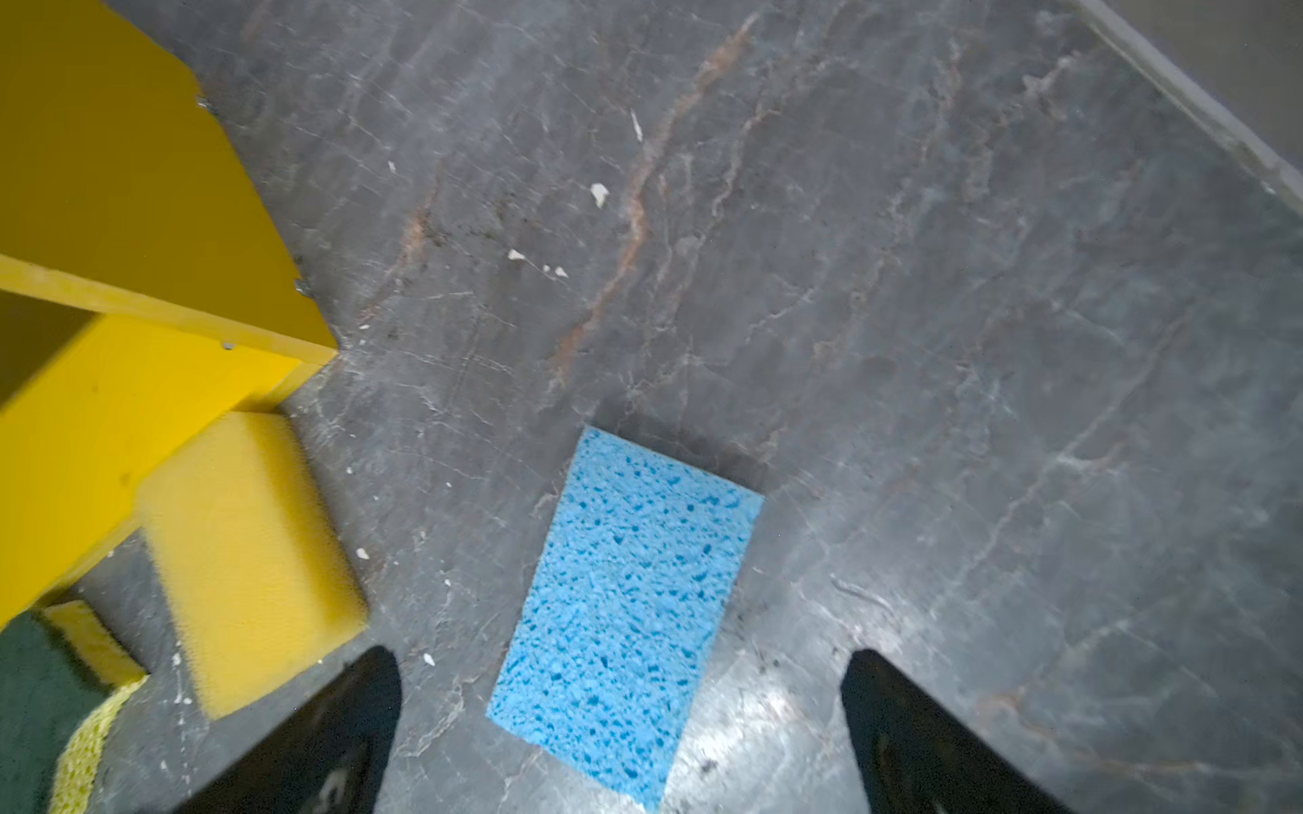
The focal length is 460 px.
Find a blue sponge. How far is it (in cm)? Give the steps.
Pixel: (649, 535)
Edge pixels: (531, 588), (710, 649)
Apparent size = √((710 - 531)² + (649 - 588)²) = 189 px
True size ≈ 7.4 cm
Depth = focal length × true size / apparent size = 460 × 7.4 / 189 = 18.0 cm
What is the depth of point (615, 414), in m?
0.202
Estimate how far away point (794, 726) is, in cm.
17.7
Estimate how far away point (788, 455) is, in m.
0.186
